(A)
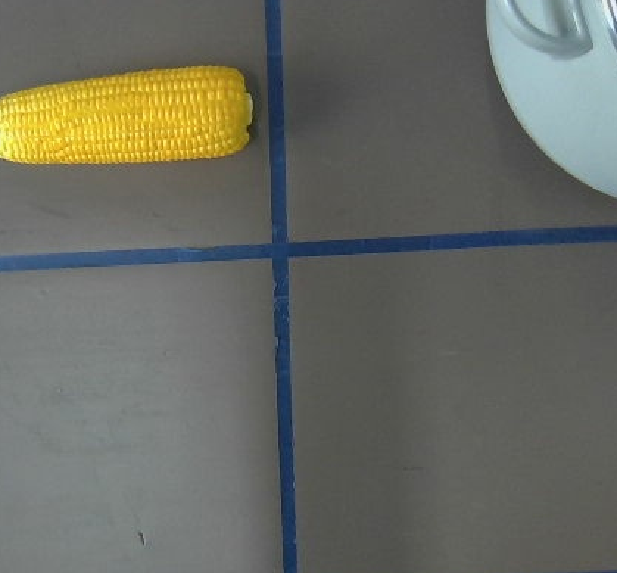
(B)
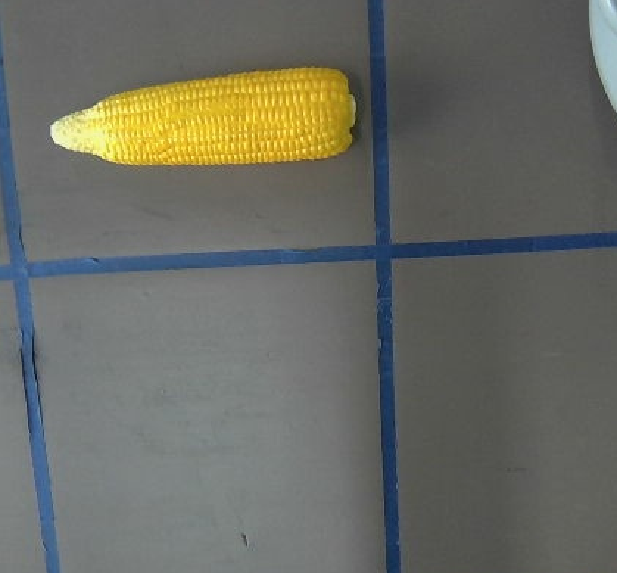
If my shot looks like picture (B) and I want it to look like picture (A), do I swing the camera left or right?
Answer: Right.
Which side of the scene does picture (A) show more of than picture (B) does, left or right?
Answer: Right.
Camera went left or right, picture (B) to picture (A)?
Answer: Right.
